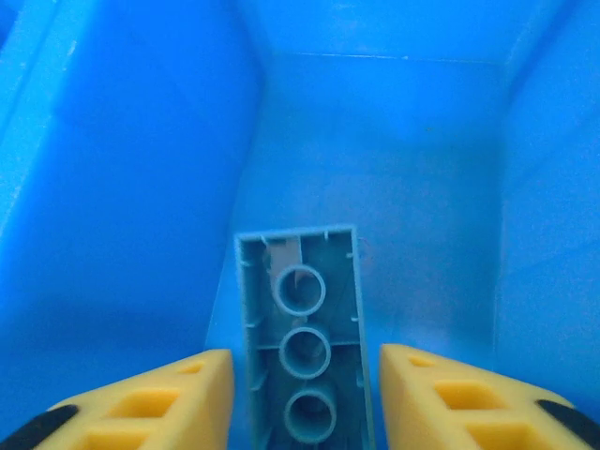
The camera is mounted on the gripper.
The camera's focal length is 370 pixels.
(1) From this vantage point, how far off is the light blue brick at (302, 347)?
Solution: 102mm
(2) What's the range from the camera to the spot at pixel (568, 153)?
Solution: 115mm
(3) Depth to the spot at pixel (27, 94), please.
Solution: 84mm
